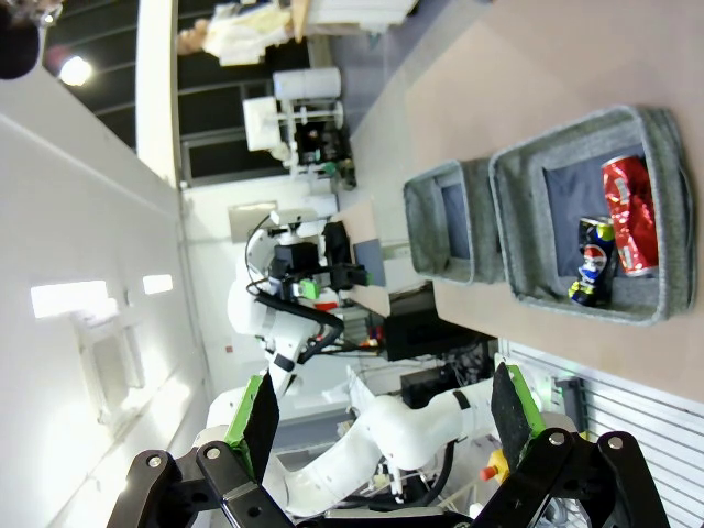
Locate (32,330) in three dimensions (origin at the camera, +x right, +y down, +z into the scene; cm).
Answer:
(-168.1, 29.0, 166.1)

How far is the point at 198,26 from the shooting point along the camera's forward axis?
300.3 cm

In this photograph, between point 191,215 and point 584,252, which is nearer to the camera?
point 584,252

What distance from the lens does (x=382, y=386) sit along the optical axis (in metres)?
3.073

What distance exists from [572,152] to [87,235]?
3126 millimetres

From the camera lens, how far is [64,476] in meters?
1.550

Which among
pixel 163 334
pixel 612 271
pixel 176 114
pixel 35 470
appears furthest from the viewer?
pixel 176 114

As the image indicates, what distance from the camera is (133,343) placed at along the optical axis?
10.160 ft

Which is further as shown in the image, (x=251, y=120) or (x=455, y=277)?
(x=251, y=120)

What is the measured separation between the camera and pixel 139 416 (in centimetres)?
277.8

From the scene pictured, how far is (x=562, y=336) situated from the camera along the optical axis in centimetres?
56.2

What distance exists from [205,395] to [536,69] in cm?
536.1

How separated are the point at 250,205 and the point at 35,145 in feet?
13.600

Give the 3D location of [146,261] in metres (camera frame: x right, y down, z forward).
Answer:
(-2.202, -0.159, 4.023)

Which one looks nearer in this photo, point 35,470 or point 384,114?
point 35,470

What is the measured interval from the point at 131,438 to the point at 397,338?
211.0 centimetres

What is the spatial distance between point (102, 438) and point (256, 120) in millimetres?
4424

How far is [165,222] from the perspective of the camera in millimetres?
5028

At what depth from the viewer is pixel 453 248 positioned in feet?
2.904

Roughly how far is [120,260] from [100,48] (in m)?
4.163

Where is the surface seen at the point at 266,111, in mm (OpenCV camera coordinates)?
(-1136, -2258, 5174)

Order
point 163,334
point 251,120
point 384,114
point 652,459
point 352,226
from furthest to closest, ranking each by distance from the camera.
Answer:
point 251,120 > point 163,334 > point 384,114 > point 352,226 > point 652,459

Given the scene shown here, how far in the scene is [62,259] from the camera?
214.9 centimetres
